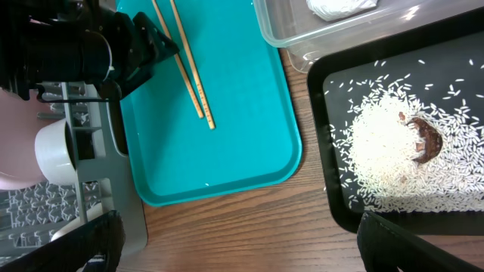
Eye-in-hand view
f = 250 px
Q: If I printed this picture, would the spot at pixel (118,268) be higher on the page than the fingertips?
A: no
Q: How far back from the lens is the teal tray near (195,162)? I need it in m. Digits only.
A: 0.388
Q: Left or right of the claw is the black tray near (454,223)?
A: right
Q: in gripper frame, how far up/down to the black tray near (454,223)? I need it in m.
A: down by 0.103
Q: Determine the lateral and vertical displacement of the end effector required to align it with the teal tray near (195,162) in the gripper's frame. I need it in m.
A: left by 0.072, down by 0.130
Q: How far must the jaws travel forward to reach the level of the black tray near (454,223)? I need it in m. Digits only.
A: 0.107
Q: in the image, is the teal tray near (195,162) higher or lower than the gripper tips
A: higher
